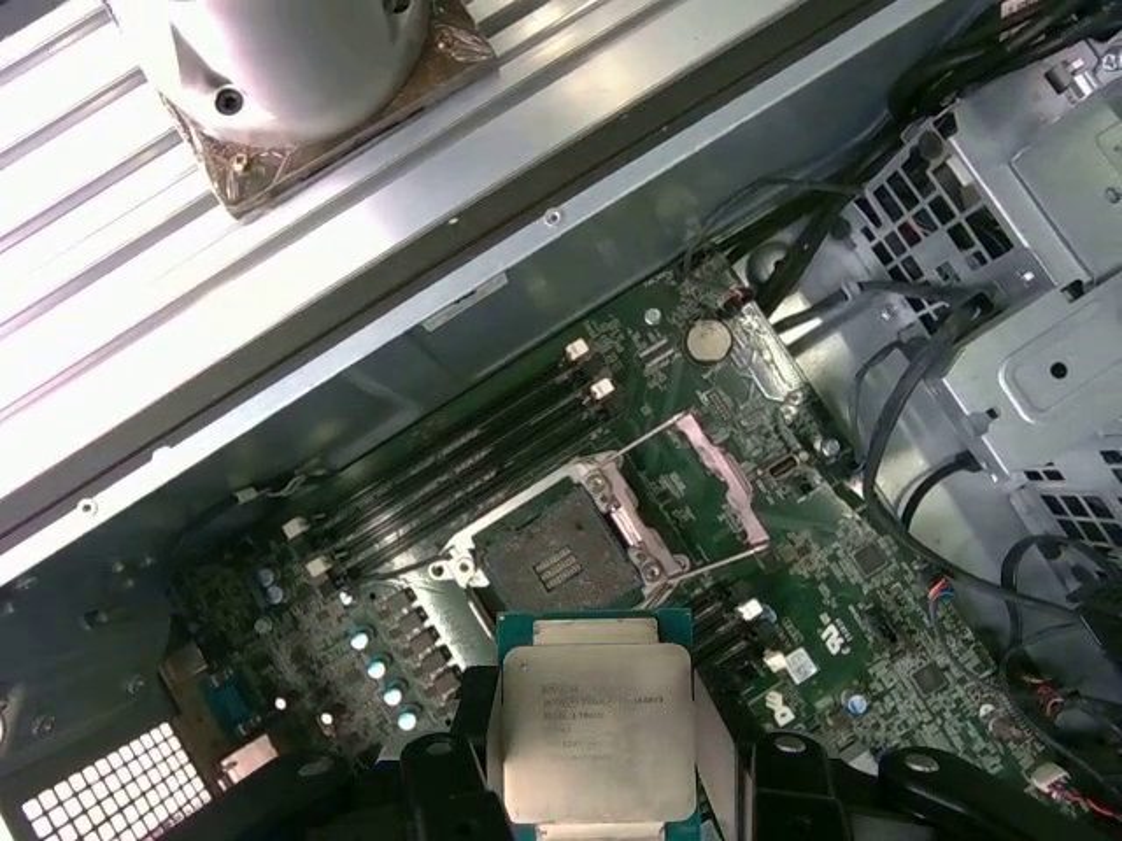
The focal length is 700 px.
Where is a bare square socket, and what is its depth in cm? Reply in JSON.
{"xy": [556, 558], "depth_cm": 31.3}
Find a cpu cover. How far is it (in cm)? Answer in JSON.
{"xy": [730, 475], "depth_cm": 26.4}
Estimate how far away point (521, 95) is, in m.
0.35
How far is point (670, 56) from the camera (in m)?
0.35
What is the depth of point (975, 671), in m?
0.31
